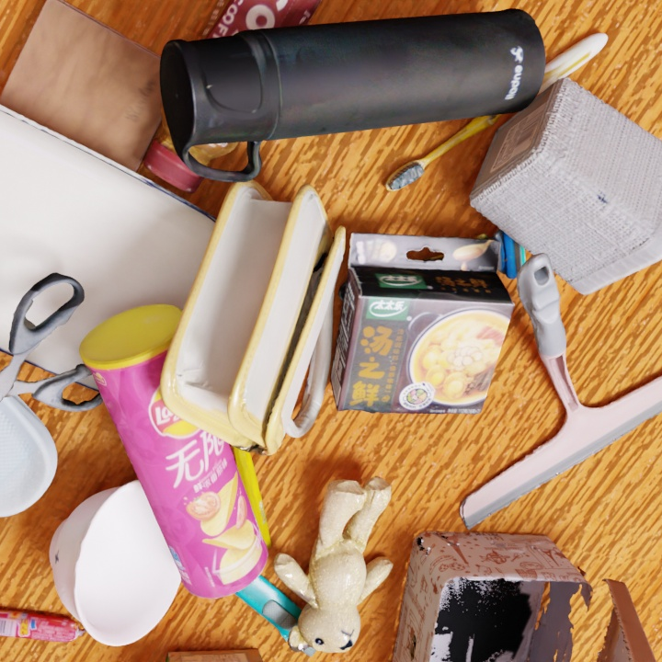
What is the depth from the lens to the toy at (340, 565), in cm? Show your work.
Edges: (333, 480), (333, 652)
Actual size across the line of sight ≈ 13.5 cm
Size in the image = 652 - 480 = 172 px
Focal length ≈ 840 px
Depth = focal length * actual size / size in the image = 840 * 13.5 / 172 = 65.9 cm
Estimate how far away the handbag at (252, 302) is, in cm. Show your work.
Edges: (308, 185), (223, 440)
Actual size across the line of sight ≈ 18.3 cm
Size in the image = sqrt((308 - 223)^2 + (440 - 185)^2) = 269 px
Depth = focal length * actual size / size in the image = 840 * 18.3 / 269 = 57.1 cm
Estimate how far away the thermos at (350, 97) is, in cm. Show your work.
Edges: (163, 117), (544, 66)
Actual size across the line of sight ≈ 24.4 cm
Size in the image = sqrt((544 - 163)^2 + (117 - 66)^2) = 384 px
Depth = focal length * actual size / size in the image = 840 * 24.4 / 384 = 53.4 cm
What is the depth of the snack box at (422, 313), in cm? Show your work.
Edges: (339, 322), (510, 322)
Actual size across the line of sight ≈ 12.5 cm
Size in the image = 510 - 339 = 171 px
Depth = focal length * actual size / size in the image = 840 * 12.5 / 171 = 61.4 cm
